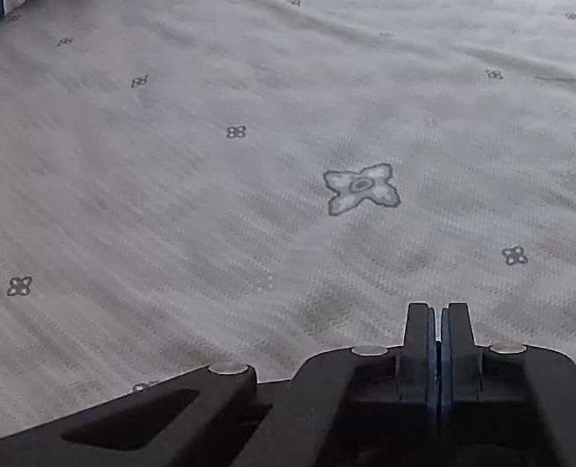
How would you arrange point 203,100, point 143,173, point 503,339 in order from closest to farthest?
point 503,339
point 143,173
point 203,100

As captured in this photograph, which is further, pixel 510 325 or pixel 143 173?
pixel 143 173

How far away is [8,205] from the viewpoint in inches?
12.49

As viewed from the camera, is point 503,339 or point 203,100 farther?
point 203,100

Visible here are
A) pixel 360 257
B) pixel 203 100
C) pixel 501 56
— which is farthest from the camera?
pixel 501 56

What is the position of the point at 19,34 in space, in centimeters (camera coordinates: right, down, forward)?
(-20.9, -14.0, 44.8)

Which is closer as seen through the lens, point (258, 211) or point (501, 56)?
point (258, 211)

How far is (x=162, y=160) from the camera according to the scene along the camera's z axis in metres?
0.34

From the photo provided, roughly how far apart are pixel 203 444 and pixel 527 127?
336 millimetres

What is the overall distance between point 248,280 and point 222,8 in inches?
10.65

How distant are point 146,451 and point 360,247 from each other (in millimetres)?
228

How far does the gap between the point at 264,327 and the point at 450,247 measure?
0.317 ft

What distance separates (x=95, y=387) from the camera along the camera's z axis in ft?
0.80

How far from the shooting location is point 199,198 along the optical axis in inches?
12.69

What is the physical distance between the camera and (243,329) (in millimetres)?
264

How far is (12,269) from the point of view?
286mm

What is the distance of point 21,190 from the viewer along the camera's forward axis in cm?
32.5

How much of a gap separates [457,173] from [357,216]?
0.07 meters

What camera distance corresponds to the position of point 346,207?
0.32 meters

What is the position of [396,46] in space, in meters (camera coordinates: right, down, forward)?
(0.073, -0.130, 0.435)

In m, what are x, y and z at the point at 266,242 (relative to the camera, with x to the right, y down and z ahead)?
(-0.010, 0.004, 0.299)

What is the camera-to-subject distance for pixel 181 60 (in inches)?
16.49

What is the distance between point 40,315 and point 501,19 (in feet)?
1.32
